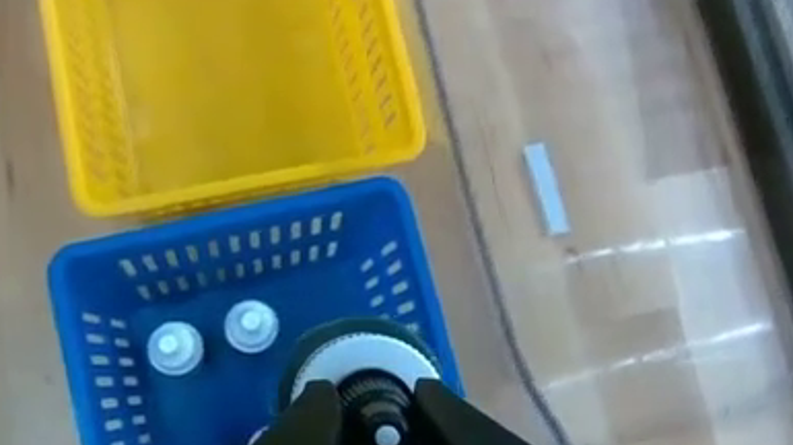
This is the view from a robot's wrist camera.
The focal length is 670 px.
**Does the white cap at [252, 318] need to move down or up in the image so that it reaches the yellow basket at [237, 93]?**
up

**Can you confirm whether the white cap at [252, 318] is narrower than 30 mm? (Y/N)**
Y

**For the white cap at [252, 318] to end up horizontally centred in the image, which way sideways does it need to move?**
right

